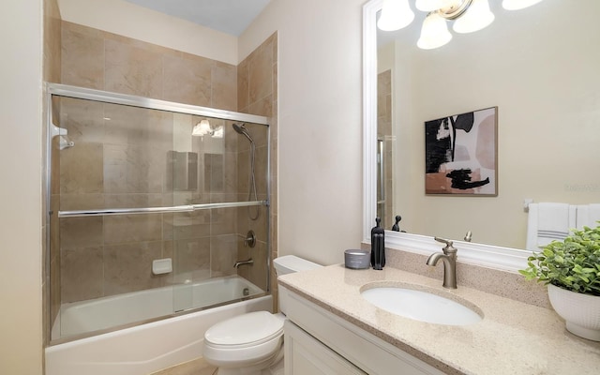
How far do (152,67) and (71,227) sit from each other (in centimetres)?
149

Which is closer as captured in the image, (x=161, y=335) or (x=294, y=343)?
(x=294, y=343)

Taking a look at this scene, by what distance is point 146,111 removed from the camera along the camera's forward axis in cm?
195

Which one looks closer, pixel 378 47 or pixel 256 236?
pixel 378 47

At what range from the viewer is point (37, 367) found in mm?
1412

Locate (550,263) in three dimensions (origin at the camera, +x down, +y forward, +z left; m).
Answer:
(0.20, 0.70, -0.64)

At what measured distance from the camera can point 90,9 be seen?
2188mm

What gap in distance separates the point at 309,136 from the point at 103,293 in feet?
6.49

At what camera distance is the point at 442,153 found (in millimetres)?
1156

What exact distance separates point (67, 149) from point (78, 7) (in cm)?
124

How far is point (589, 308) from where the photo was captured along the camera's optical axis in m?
0.63

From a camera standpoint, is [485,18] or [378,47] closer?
[485,18]

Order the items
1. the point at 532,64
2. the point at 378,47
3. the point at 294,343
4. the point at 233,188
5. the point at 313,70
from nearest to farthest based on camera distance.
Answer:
1. the point at 532,64
2. the point at 294,343
3. the point at 378,47
4. the point at 313,70
5. the point at 233,188

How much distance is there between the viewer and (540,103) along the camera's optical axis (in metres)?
0.87

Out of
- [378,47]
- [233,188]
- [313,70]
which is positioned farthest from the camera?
[233,188]

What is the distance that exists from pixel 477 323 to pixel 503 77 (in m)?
0.82

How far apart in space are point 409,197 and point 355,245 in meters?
0.42

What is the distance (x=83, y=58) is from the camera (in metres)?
2.16

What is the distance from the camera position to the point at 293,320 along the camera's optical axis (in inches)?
43.0

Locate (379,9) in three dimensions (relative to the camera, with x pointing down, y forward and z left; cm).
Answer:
(-89, 136, -39)

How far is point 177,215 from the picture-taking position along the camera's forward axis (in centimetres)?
215

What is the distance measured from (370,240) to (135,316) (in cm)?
179

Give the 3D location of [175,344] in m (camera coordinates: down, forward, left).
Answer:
(1.08, 1.88, 0.86)
